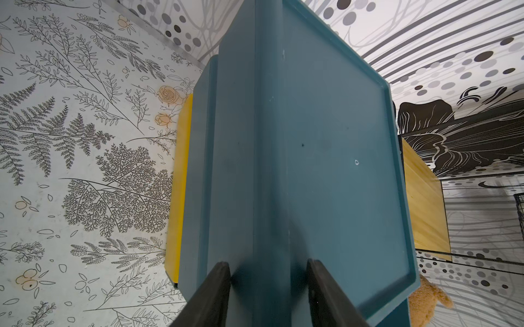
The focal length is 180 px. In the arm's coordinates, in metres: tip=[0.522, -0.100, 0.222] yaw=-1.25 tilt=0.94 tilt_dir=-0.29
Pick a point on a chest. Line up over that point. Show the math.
Chest: pixel (326, 141)
Going straight down, the gripper lands at: (265, 267)
Error right in the image ≈ 0.050 m
Error up in the image ≈ 0.074 m
Image right, in the arm's axes = (cos(yaw), sin(yaw)) = (cos(-1.25), sin(-1.25)) = (0.315, -0.949)
Image up, in the arm's axes = (-sin(yaw), cos(yaw)) = (0.949, 0.315)
Move = error right × image right + error up × image up = 0.050 × (0.315, -0.949) + 0.074 × (0.949, 0.315) = (0.086, -0.024) m
New position = tip + move = (0.522, -0.100) + (0.086, -0.024) = (0.608, -0.124) m
Length of the move = √(0.086² + (-0.024)²) = 0.089 m
Lined up to begin with (within 0.02 m)? 0.089 ≥ 0.02, so no
